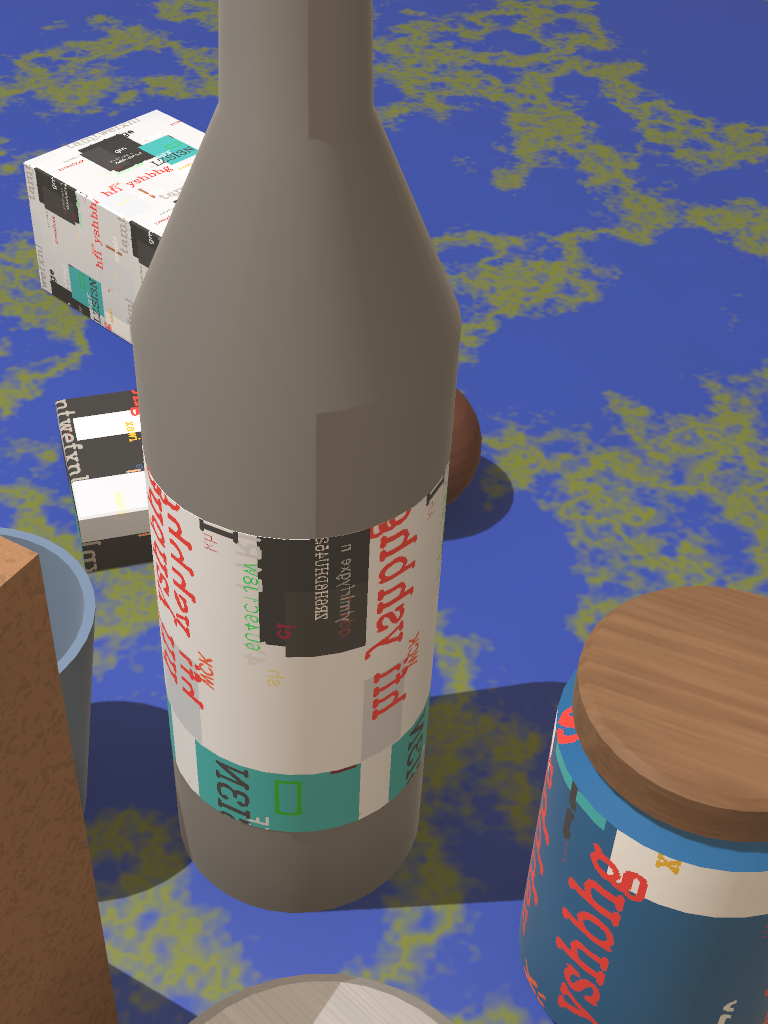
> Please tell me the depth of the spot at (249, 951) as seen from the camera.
16.1 inches
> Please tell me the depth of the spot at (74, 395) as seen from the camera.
23.9 inches
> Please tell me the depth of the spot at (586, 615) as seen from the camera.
20.4 inches
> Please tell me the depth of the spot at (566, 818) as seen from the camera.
13.5 inches
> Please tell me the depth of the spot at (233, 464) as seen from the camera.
12.1 inches
